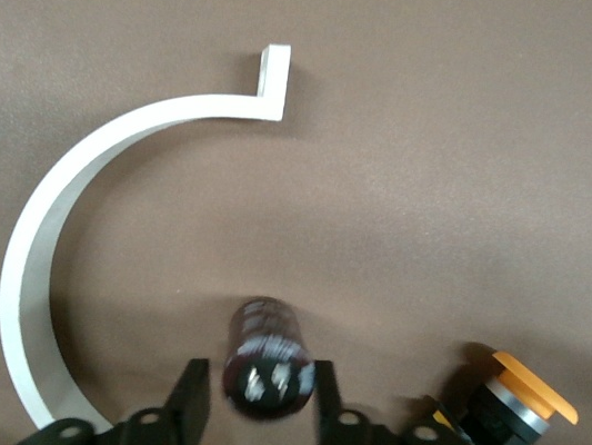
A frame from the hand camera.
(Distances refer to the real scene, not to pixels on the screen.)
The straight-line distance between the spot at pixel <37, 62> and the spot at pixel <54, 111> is 1.8 centimeters.
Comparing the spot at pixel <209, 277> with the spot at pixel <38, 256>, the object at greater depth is the spot at pixel <209, 277>.
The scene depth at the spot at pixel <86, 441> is 10.4 centimeters.
